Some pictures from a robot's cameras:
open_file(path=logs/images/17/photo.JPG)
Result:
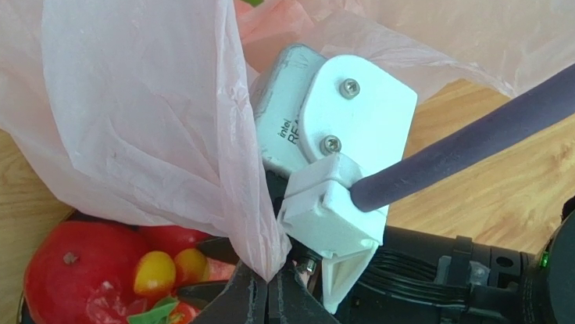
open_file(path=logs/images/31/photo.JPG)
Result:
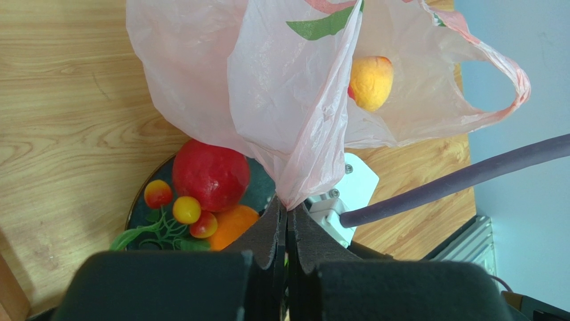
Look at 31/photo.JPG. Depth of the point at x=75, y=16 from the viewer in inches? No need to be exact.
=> About 11 in.
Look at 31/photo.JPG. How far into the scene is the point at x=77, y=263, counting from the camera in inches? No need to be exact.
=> About 11 in.
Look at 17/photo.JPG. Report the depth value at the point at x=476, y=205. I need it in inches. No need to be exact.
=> About 22 in.
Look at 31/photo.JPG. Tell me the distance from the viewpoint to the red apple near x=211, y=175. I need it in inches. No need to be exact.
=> About 10 in.
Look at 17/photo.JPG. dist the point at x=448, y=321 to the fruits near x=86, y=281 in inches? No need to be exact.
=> About 7 in.
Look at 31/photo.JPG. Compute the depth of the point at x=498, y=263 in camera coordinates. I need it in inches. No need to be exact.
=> About 31 in.
